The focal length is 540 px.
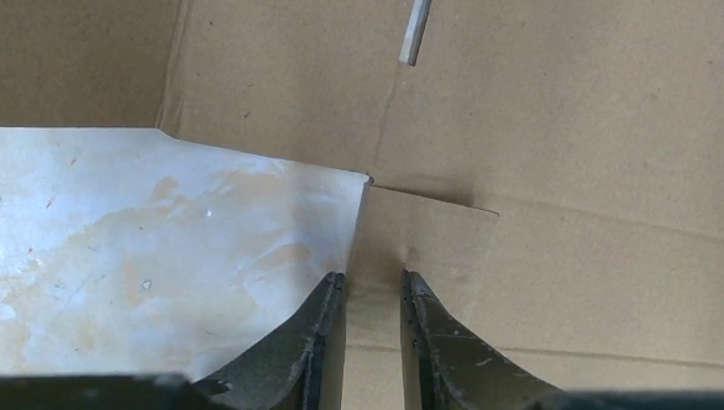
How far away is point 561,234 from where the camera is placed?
16.9 centimetres

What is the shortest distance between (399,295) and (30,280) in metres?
0.097

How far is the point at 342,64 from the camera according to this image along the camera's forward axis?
0.136 m

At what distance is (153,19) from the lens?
121 millimetres

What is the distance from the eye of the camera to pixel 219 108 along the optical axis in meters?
0.131

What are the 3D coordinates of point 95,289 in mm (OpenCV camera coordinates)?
(-67, 21, 135)

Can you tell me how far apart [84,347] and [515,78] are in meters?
0.137

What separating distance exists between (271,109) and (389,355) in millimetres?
82

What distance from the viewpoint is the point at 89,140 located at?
0.125 meters

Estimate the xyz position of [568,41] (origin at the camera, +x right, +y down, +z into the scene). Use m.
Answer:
(0.059, -0.046, 0.151)

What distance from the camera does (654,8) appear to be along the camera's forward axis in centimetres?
15.5

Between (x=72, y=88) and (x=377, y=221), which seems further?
(x=377, y=221)

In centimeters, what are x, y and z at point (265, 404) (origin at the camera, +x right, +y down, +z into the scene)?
(-1.1, 2.4, 6.3)

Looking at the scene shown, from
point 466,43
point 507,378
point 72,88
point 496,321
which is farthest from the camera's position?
point 496,321

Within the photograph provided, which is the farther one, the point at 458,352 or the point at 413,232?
the point at 413,232

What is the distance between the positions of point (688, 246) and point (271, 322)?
0.146 m

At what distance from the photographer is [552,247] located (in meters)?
0.170

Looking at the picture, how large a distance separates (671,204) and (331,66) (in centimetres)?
12.4

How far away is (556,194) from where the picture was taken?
16.4 centimetres

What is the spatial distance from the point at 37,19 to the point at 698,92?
184mm

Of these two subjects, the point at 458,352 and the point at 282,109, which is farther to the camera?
the point at 282,109

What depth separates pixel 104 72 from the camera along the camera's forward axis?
0.121m

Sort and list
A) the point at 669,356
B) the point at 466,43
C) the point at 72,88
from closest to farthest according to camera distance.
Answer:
1. the point at 72,88
2. the point at 466,43
3. the point at 669,356
